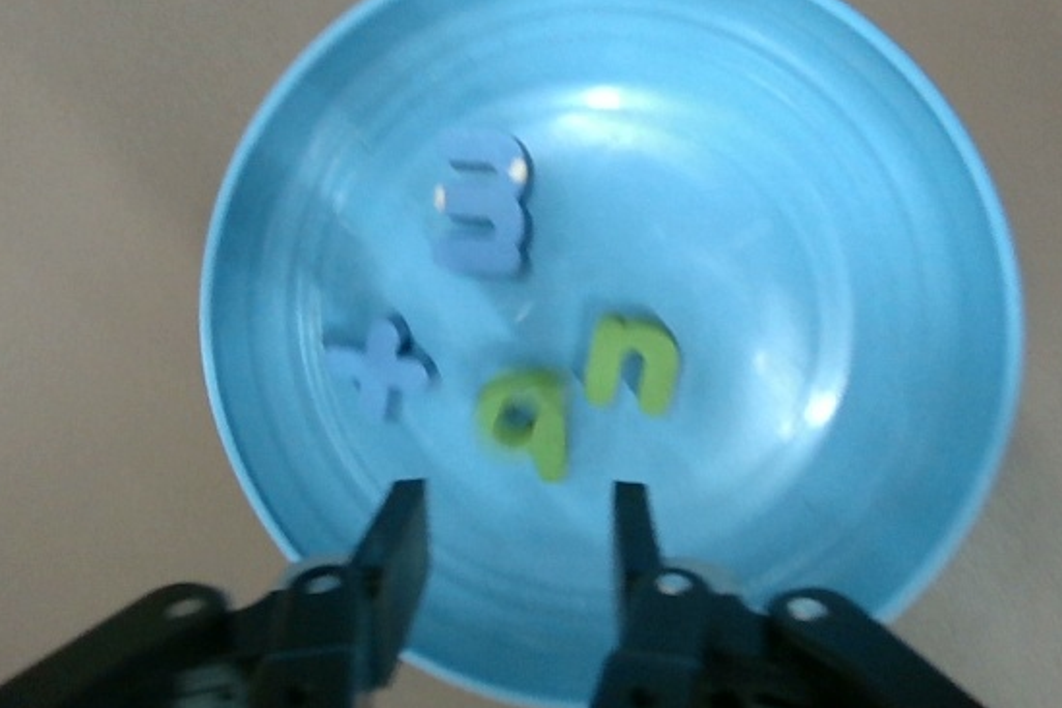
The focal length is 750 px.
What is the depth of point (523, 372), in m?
0.208
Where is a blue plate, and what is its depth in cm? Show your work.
Position in the image: (757, 182)
Edge pixels: (217, 422), (991, 188)
Size in pixels = sqrt((991 - 217)^2 + (422 - 188)^2) = 809 px
Real size: about 19.6 cm
Distance from the camera = focal length * real size / size in pixels = 750 * 19.6 / 809 = 18.2 cm
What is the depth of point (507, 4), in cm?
17.8
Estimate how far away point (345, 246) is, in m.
0.203
